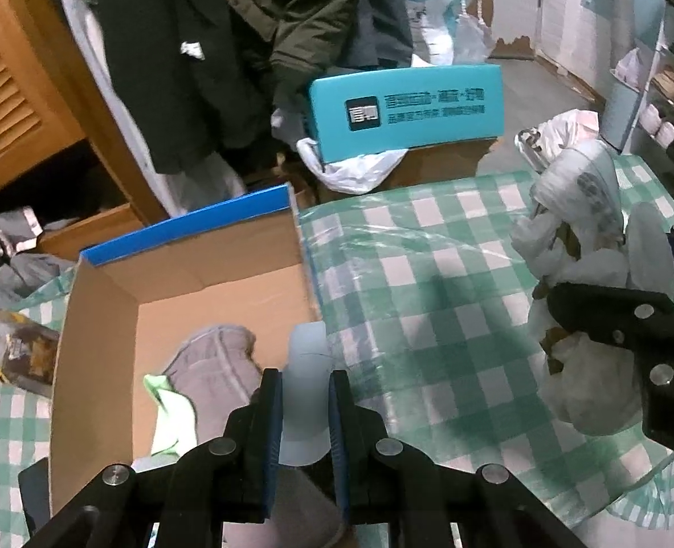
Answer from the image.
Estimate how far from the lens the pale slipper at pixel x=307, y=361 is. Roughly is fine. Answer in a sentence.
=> Seen from the camera, the pale slipper at pixel x=307, y=361 lies at a depth of 5 inches.
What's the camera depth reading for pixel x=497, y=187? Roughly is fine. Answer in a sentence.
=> The z-distance from the camera to pixel x=497, y=187 is 16 inches.
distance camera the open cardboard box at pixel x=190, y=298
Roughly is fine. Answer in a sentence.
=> The camera is separated from the open cardboard box at pixel x=190, y=298 by 14 inches.
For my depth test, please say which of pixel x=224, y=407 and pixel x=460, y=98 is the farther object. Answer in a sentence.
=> Of the two, pixel x=224, y=407 and pixel x=460, y=98, the farther is pixel x=460, y=98.
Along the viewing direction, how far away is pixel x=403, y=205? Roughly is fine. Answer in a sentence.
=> Along the camera's viewing axis, pixel x=403, y=205 is 16 inches out.
